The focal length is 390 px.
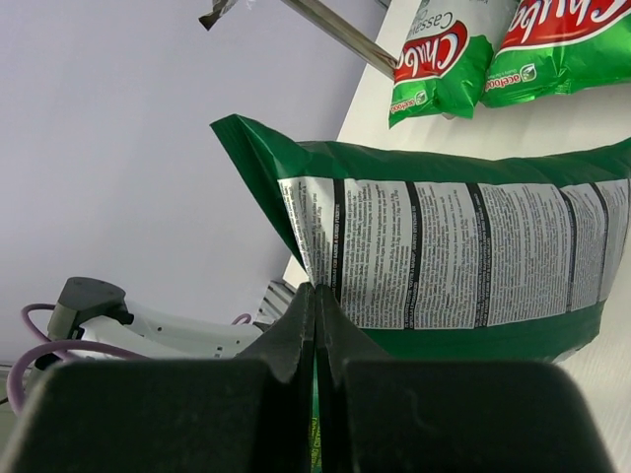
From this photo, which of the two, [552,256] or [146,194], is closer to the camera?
[552,256]

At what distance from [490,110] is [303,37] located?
486 mm

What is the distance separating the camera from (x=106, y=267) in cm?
75.5

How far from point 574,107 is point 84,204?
2.576 feet

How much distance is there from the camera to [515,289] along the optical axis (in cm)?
18.1

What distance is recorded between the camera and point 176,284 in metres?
0.828

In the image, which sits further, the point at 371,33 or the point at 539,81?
the point at 371,33

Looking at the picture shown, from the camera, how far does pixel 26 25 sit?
621mm

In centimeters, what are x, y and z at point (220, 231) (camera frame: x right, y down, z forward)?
(-21.7, -2.1, 84.8)

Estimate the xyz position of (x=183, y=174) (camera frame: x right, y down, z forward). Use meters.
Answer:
(-0.277, -0.134, 0.786)

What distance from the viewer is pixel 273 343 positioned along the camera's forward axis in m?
0.087

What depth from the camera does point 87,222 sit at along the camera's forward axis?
28.40 inches

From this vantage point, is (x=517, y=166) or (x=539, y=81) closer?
(x=517, y=166)

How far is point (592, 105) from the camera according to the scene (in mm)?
420

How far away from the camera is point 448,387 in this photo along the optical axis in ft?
0.106

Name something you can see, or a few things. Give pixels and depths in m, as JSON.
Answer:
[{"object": "printed white back panel", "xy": [445, 250], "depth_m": 0.166}]

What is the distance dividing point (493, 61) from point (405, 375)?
458 mm
